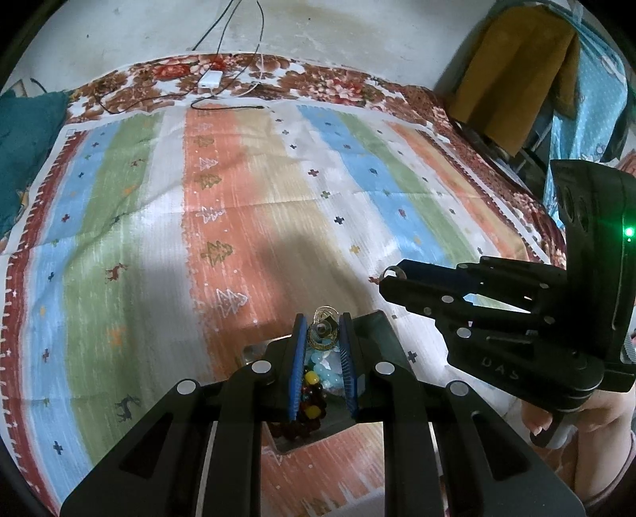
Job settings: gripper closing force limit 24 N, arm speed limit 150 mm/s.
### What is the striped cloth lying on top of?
a floral-patterned sheet

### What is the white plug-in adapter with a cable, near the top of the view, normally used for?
supplying power or charging devices

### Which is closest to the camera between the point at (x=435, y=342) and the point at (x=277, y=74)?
the point at (x=435, y=342)

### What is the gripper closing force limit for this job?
24 N

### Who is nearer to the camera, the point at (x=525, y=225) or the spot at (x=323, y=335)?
the spot at (x=323, y=335)

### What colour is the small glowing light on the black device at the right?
green

